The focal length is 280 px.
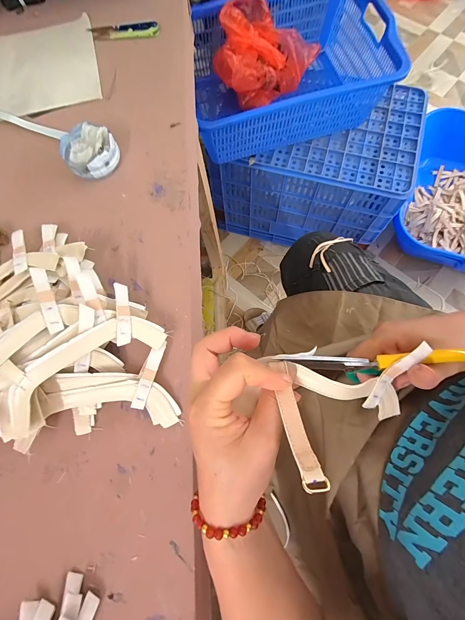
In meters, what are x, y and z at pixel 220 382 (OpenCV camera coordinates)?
(-0.008, 0.047, 0.184)

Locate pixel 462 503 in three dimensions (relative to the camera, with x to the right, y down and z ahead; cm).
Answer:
(15.2, 12.8, 18.8)

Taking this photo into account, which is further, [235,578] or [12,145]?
[12,145]

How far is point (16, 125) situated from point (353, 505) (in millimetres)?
660

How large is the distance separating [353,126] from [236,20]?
0.388 metres

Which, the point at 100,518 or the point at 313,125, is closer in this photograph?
the point at 100,518

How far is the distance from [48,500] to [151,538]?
0.111 meters

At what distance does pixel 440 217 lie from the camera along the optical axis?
3.294 ft

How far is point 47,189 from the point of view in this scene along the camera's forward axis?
15.27 inches

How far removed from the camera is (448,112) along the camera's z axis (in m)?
1.013

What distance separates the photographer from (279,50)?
28.39 inches

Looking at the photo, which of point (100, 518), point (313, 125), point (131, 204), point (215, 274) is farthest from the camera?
point (215, 274)

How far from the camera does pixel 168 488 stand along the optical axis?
286mm

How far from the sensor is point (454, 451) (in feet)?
0.712

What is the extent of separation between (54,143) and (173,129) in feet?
0.562

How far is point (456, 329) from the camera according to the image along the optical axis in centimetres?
25.9

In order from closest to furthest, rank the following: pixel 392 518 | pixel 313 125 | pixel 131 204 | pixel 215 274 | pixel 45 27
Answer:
1. pixel 392 518
2. pixel 131 204
3. pixel 45 27
4. pixel 313 125
5. pixel 215 274

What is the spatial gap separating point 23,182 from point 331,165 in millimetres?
718

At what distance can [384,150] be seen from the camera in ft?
2.577

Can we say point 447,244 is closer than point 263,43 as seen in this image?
No

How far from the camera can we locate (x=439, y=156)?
1095 mm

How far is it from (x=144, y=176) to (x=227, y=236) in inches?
32.18

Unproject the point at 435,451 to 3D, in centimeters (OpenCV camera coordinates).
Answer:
(16.7, 11.6, 23.3)
